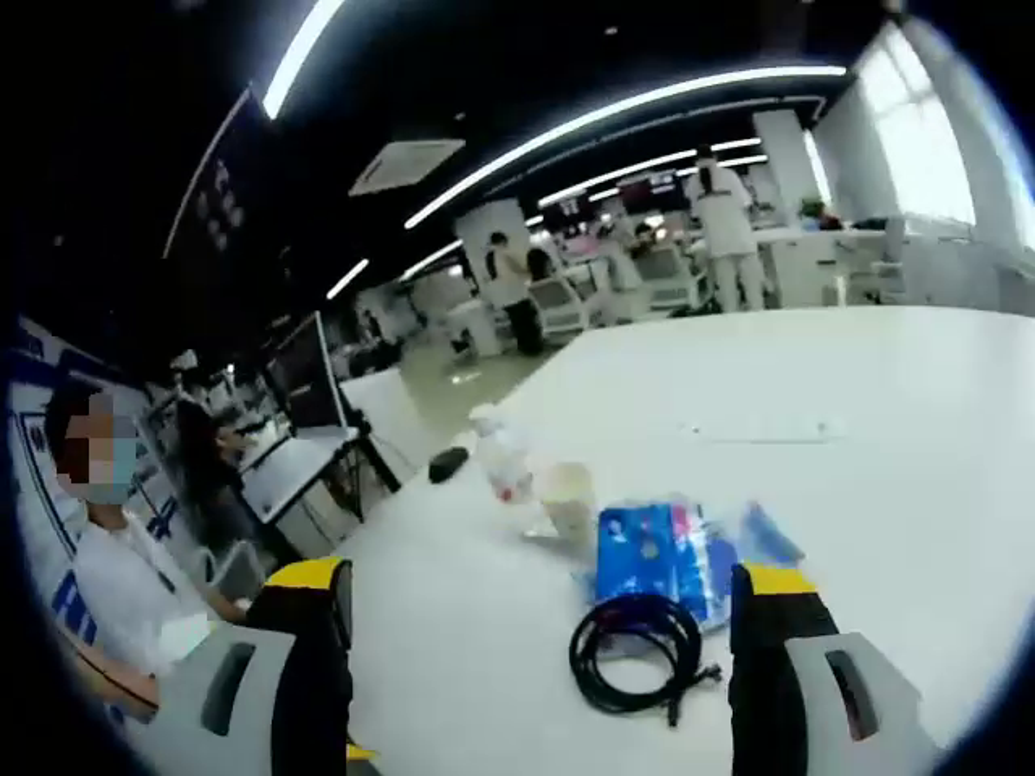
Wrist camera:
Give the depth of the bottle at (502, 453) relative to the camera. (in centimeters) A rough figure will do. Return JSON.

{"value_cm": 37}

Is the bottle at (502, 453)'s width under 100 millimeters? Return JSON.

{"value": true}

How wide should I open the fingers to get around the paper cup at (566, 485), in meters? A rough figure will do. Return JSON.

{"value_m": 0.05}

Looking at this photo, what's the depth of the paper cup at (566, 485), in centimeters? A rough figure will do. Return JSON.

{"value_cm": 37}

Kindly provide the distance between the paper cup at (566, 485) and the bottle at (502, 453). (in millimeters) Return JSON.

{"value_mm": 79}

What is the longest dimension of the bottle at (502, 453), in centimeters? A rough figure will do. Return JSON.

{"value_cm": 12}

